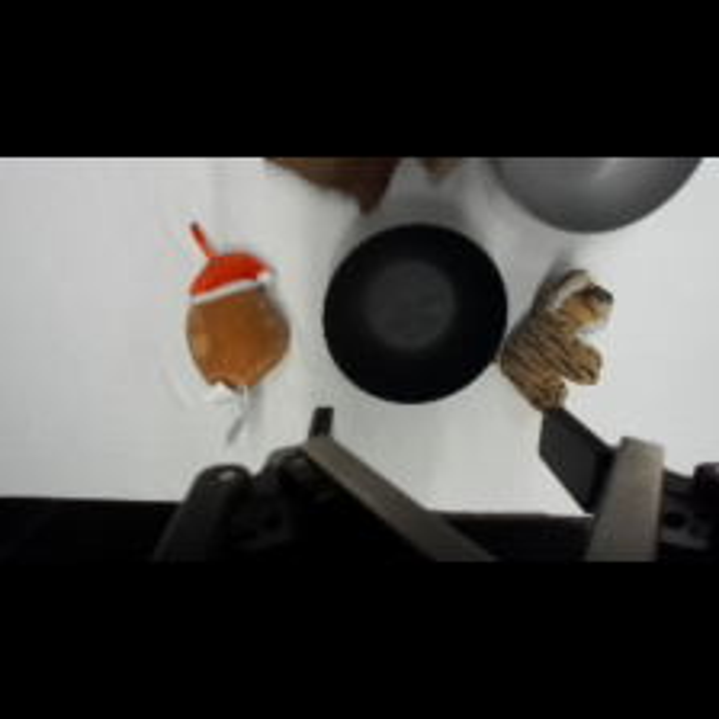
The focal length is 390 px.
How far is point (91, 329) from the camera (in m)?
0.445
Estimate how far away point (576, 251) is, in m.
0.403
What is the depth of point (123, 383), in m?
0.468
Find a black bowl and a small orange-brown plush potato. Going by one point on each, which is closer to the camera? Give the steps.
Black bowl: at (415, 312), depth ≈ 42.6 cm
Small orange-brown plush potato: at (235, 335), depth ≈ 36.3 cm
Compare the depths: 36.3 < 42.6
Closer to the camera: small orange-brown plush potato
